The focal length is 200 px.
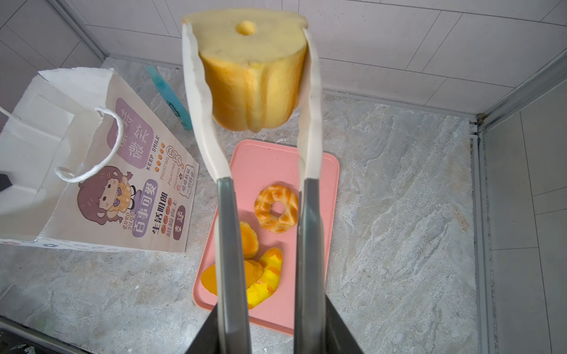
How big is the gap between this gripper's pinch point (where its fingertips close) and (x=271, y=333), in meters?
0.372

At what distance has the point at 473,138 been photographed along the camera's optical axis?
509 millimetres

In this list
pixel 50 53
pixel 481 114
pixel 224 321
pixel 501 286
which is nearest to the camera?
pixel 224 321

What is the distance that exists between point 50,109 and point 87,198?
0.172 meters

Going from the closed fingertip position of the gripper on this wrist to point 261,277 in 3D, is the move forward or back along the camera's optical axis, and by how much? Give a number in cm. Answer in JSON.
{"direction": "forward", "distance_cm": 29.6}

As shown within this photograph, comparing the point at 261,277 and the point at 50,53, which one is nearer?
the point at 261,277

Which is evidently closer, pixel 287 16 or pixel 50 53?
pixel 287 16

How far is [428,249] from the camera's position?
1.401 ft

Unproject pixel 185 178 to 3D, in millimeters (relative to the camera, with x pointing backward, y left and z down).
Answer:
(-460, 201, -29)

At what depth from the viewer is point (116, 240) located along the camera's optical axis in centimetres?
27.8

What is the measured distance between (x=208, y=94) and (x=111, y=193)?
0.271 m

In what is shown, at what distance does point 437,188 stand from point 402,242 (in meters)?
0.153

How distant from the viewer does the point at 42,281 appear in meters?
0.459

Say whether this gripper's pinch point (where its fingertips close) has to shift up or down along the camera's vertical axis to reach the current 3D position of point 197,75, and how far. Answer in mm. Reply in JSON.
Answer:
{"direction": "up", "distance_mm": 96}

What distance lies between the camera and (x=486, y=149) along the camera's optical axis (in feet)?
1.705

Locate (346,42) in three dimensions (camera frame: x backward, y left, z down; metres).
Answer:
(-0.468, -0.172, -0.326)

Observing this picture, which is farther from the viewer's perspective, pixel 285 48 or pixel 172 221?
pixel 172 221

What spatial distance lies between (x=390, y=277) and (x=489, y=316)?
0.217 metres

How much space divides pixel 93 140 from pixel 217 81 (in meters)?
0.236

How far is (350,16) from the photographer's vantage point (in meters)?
0.420

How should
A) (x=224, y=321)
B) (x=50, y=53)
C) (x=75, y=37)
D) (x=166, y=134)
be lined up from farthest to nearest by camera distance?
(x=75, y=37) > (x=50, y=53) > (x=166, y=134) > (x=224, y=321)

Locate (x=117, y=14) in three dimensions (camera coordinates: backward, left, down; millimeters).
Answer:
(-555, 430, -460)

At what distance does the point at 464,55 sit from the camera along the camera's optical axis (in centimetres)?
42.7

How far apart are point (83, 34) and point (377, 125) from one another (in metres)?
0.924

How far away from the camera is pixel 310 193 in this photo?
7.5 centimetres

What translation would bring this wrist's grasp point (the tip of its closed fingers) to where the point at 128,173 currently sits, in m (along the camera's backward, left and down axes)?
(-0.206, 0.216, -0.076)

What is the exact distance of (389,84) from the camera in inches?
20.82
